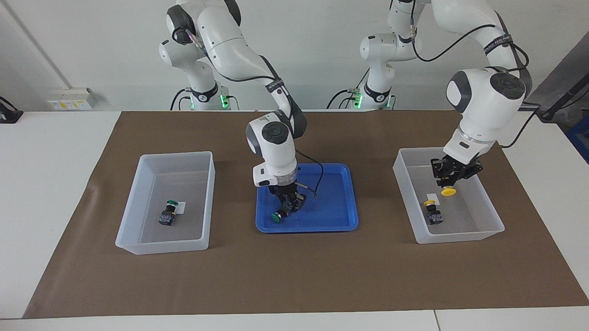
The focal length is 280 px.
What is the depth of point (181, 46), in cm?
106.4
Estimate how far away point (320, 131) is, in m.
1.181
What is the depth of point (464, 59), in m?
1.807
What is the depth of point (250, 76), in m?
0.790
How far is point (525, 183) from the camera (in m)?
1.054
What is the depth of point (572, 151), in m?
1.159
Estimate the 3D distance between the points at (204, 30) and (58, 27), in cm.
135.6
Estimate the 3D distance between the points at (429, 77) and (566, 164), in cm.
100.7
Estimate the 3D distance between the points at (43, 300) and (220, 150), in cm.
67.7
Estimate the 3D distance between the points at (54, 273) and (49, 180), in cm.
36.3
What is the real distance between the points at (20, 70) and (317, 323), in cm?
223.0
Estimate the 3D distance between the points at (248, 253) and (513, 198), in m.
0.954
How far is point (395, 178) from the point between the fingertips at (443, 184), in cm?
20.4
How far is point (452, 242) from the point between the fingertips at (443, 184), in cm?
20.8
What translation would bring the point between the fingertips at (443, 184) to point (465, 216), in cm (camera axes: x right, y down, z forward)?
13.5, 11.9, 11.3
